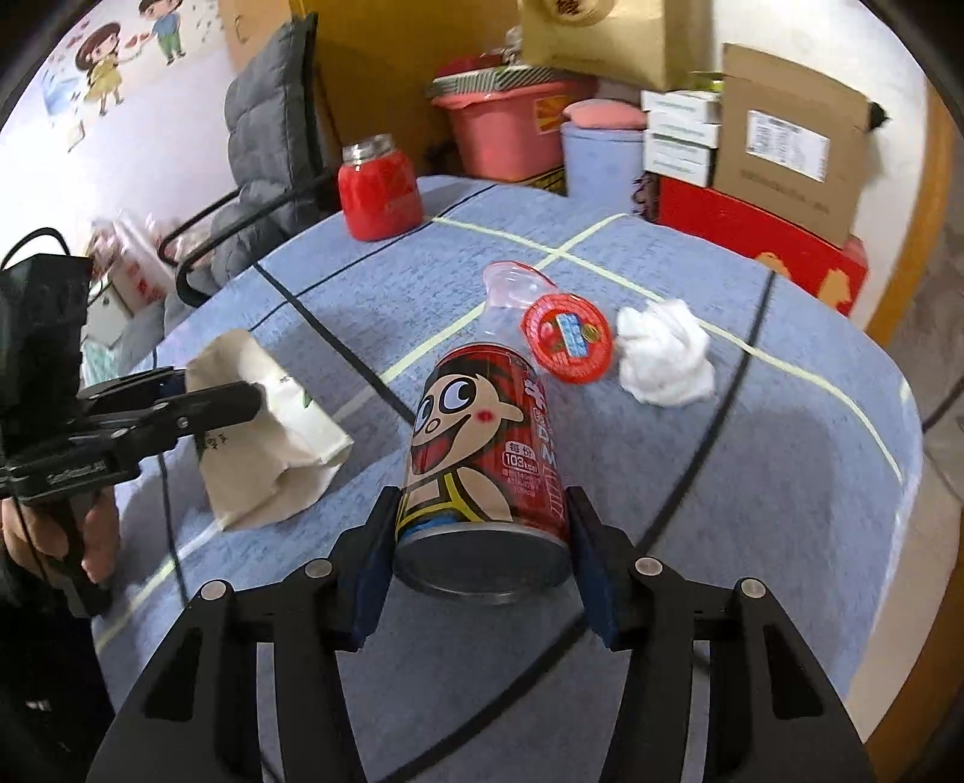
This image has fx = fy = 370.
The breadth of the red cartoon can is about 46 millimeters.
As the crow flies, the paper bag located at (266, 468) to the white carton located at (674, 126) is 673 millimeters.
